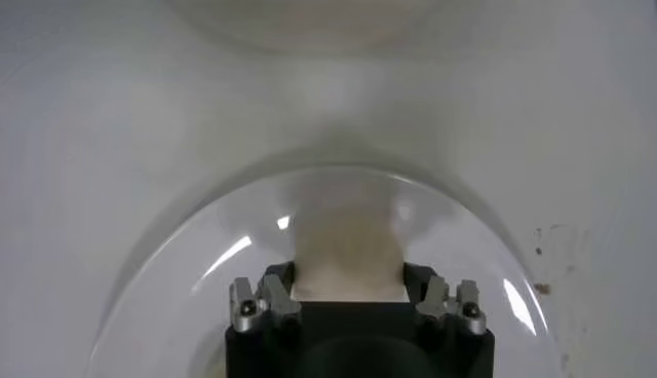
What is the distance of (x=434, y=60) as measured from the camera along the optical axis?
274mm

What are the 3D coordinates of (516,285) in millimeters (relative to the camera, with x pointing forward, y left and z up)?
(235, -130, -66)

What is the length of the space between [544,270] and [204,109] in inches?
11.58

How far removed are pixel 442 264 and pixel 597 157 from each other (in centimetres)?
17.3

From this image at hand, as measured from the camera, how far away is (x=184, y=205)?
239 mm

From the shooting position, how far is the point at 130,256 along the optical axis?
0.761 ft

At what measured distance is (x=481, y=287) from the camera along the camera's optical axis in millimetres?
239

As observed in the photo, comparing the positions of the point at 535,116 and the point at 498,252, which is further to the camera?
the point at 535,116

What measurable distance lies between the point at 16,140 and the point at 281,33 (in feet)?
0.662

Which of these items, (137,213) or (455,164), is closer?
(137,213)

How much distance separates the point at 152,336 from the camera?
0.219 m

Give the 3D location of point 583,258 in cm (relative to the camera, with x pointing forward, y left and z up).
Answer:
(27.4, -20.7, -5.6)

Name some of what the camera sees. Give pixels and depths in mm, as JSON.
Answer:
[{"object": "plate", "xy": [196, 277], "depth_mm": 223}]

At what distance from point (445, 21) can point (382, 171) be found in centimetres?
13.9

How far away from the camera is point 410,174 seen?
262 millimetres

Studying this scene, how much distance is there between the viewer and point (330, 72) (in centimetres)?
26.2

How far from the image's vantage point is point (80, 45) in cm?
24.3
